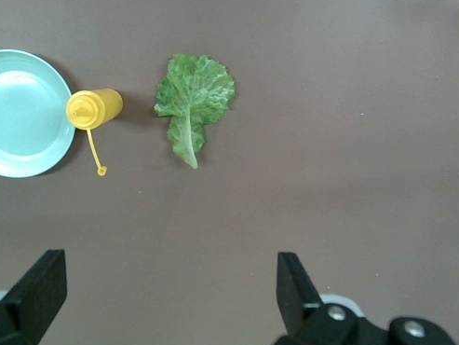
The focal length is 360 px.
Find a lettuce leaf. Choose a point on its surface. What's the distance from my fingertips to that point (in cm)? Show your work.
Where the fingertips would meet: pixel (175, 260), depth ≈ 16.4 cm
Lettuce leaf: pixel (194, 100), depth ≈ 55.0 cm
Ahead = object depth - fingertip depth = 55.0 - 16.4 = 38.6 cm
Right of the fingertips ≈ 0.4 cm
Down from the fingertips ≈ -10.4 cm
Straight-line distance = √(ahead² + right² + down²) = √(38.6² + 0.4² + (-10.4)²) = 40.0 cm
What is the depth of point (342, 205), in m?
0.599
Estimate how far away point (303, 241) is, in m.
0.609
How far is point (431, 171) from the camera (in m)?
0.589
